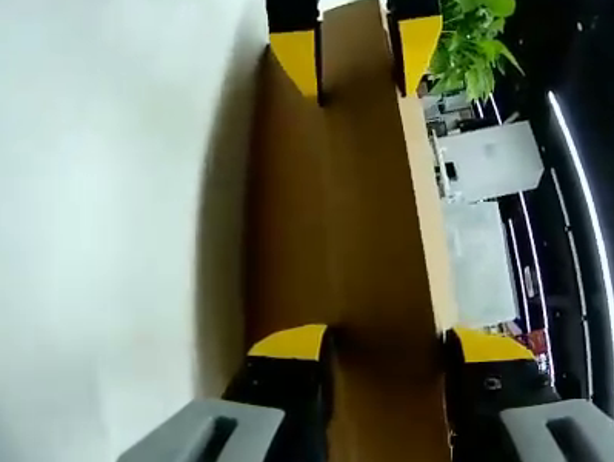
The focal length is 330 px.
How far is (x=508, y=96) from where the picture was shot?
156.58 inches

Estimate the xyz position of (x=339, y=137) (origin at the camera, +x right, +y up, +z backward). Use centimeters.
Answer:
(1.5, 4.6, -15.4)

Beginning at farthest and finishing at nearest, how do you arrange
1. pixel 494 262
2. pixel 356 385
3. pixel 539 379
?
pixel 494 262 > pixel 356 385 > pixel 539 379

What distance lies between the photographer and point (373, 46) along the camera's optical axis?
0.161 meters

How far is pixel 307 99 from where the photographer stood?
17.7 cm

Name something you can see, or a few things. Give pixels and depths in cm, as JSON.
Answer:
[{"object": "green potted plant", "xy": [473, 39], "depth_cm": 53.3}]

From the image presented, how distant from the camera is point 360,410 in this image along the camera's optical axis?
0.367 ft

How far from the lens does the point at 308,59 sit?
14.0cm

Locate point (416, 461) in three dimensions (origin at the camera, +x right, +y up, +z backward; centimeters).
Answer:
(3.4, -8.9, -9.5)

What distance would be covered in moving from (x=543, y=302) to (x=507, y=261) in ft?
15.448

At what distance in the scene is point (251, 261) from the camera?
167mm

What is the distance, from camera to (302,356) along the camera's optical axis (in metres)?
0.093

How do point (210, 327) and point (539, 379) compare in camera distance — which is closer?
point (539, 379)

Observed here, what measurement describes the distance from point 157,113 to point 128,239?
0.059 meters

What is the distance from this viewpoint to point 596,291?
3.029m

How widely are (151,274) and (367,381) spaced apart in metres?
0.094

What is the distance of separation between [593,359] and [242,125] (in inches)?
212.79

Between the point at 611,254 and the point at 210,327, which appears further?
the point at 611,254
